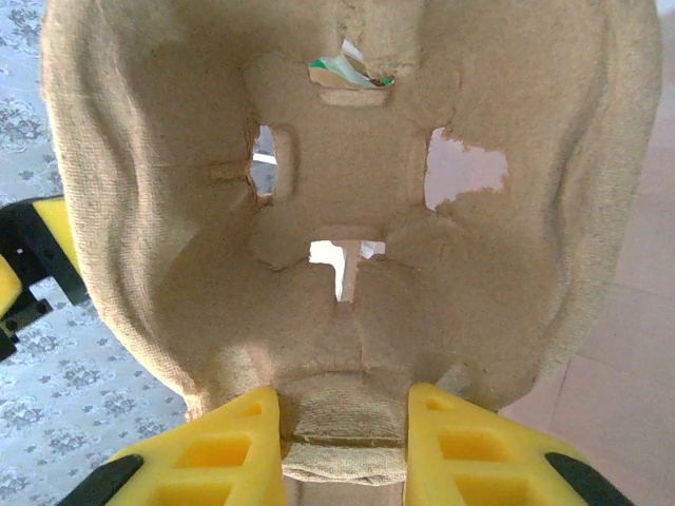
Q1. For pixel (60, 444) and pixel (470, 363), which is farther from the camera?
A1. pixel (60, 444)

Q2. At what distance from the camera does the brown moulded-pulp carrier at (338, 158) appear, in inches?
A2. 4.1

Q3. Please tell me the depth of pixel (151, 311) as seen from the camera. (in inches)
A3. 3.4

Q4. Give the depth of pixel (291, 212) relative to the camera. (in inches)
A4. 4.2

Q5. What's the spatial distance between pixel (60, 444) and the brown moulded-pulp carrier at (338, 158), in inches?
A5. 29.3

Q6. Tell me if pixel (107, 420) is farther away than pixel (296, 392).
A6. Yes.

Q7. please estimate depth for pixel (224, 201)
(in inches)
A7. 3.7

